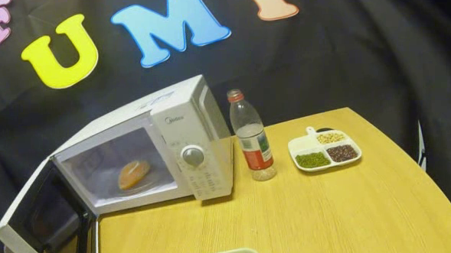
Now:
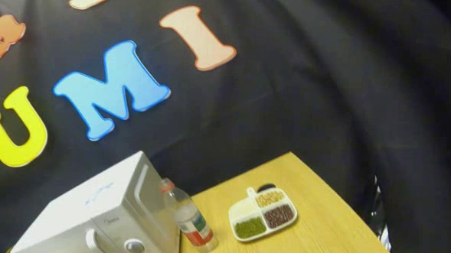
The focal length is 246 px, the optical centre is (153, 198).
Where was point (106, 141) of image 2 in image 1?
[158, 70]
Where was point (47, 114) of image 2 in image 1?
[101, 39]
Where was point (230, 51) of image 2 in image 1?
[292, 9]
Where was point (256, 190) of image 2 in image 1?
[315, 130]
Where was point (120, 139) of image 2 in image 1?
[174, 69]
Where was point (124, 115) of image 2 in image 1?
[181, 47]
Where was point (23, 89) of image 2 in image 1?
[78, 17]
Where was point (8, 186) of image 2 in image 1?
[46, 111]
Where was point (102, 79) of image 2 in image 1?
[163, 13]
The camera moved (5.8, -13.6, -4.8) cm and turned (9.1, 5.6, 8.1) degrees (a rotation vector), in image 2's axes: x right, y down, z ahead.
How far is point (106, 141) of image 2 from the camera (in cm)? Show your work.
Match in image 1: (158, 70)
Lens distortion: too large to triangulate
Depth ≈ 85.6 cm
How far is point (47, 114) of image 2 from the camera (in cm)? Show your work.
Match in image 1: (101, 39)
Lens distortion: too large to triangulate
Depth ≈ 81.9 cm
